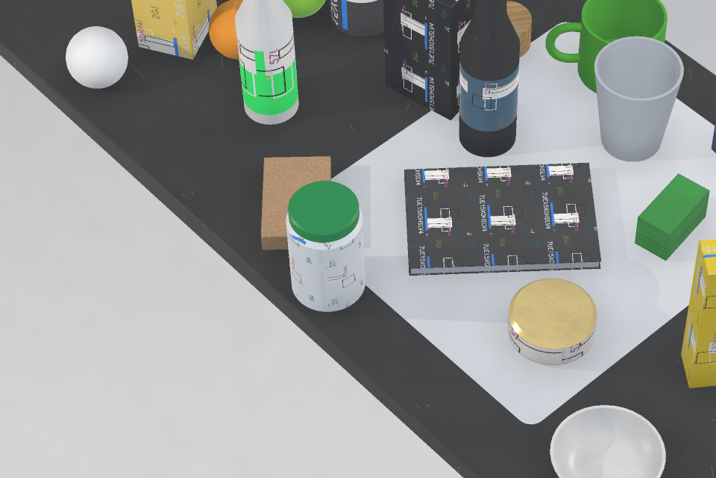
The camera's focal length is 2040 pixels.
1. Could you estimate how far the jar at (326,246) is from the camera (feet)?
The camera is 6.3 ft from the jar at (326,246).
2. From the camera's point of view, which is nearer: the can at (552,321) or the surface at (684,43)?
The can at (552,321) is closer to the camera.
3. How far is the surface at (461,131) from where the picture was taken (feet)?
Its depth is about 7.0 ft.
